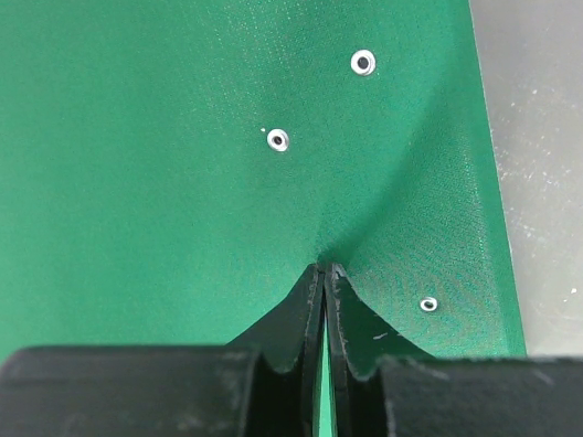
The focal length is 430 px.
Input: I'm trying to tell which is farther from the camera, the green book located at (183, 118) or the surface at (457, 49).
Output: the green book located at (183, 118)
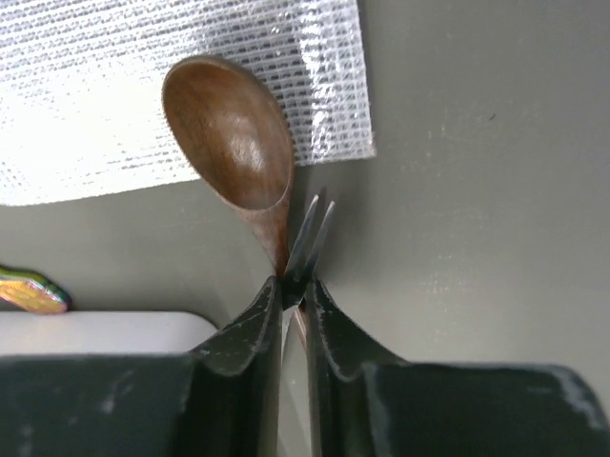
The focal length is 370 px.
Input: I'm trying to tell which is farther from the camera, the brown wooden spoon located at (230, 133) or the surface at (141, 333).
Output: the surface at (141, 333)
